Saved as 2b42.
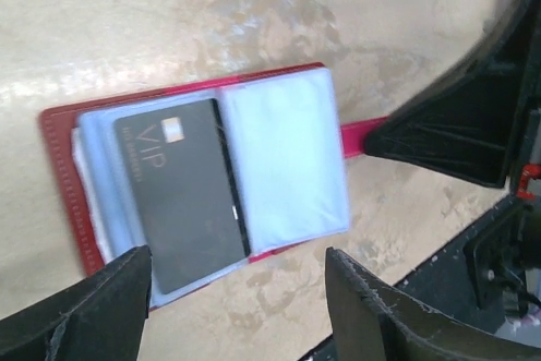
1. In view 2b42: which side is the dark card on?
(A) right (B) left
(B) left
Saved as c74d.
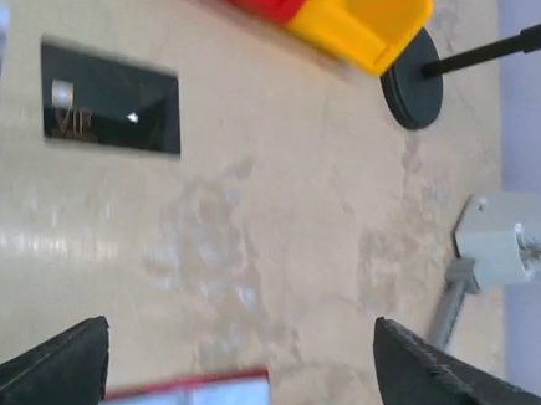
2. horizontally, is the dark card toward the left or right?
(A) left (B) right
(A) left
